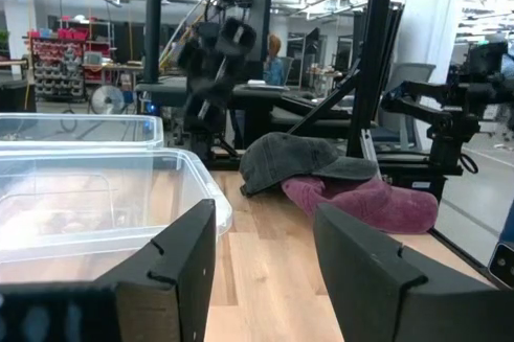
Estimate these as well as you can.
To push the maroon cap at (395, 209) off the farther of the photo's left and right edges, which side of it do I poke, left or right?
Right

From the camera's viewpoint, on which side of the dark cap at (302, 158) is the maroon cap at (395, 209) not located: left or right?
Left

